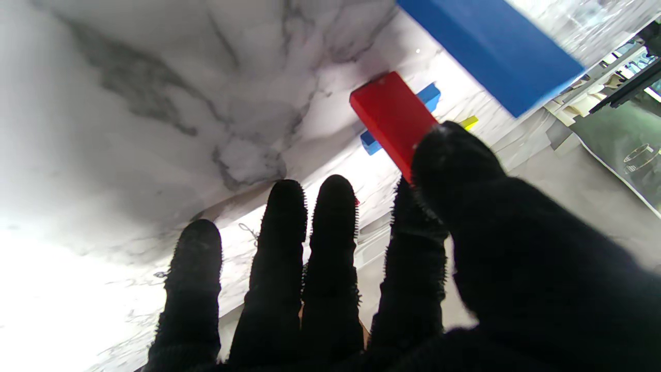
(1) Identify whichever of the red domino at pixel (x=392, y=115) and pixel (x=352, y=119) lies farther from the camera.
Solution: pixel (x=352, y=119)
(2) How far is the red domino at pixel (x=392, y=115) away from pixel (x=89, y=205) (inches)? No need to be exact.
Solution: roughly 4 inches
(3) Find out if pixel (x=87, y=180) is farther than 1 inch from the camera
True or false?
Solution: true
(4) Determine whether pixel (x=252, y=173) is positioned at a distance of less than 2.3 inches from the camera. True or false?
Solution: false
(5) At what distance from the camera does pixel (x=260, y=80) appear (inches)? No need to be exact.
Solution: roughly 3 inches
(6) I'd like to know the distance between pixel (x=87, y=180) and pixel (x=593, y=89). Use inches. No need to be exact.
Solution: roughly 130 inches
